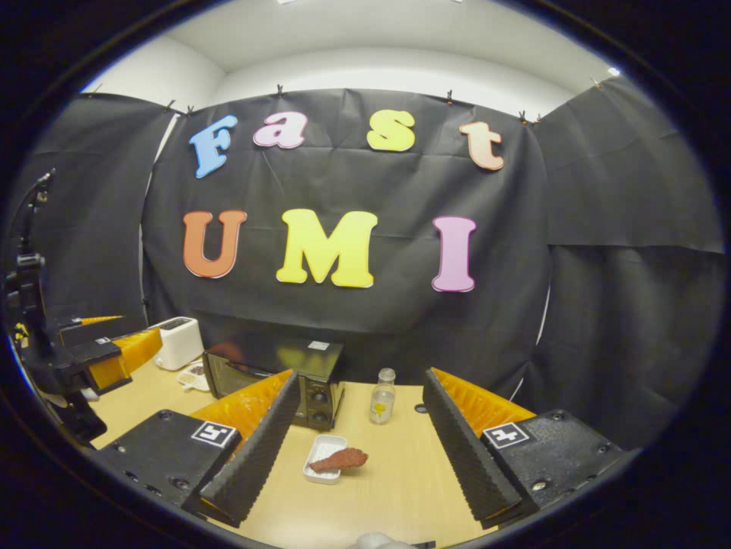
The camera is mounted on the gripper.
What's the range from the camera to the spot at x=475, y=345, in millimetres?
854 millimetres or so.
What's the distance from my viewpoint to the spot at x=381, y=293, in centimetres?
Around 85.0 centimetres.
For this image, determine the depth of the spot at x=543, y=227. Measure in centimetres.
82.2 centimetres or so.
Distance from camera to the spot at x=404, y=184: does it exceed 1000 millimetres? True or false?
false
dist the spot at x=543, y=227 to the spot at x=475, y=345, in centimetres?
My estimate is 62.9 centimetres.
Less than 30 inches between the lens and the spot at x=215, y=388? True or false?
true
